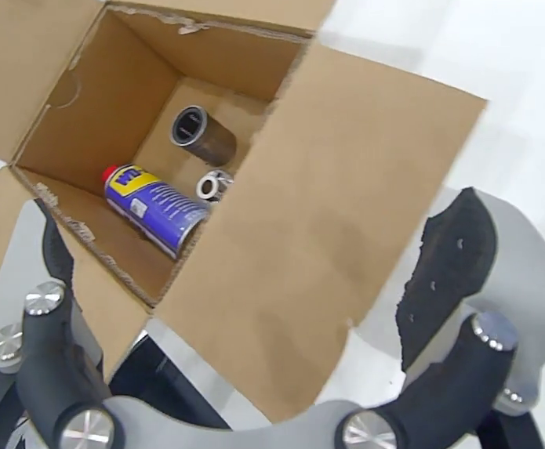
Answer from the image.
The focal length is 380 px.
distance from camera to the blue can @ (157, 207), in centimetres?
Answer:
about 41.3 cm
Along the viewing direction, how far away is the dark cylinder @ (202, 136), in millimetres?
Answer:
about 411 mm
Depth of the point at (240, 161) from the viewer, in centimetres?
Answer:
about 45.4 cm
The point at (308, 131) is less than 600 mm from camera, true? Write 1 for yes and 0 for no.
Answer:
1
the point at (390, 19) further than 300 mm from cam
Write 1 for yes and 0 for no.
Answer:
1
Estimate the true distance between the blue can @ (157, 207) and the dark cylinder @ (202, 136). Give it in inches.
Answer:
about 3.7 in
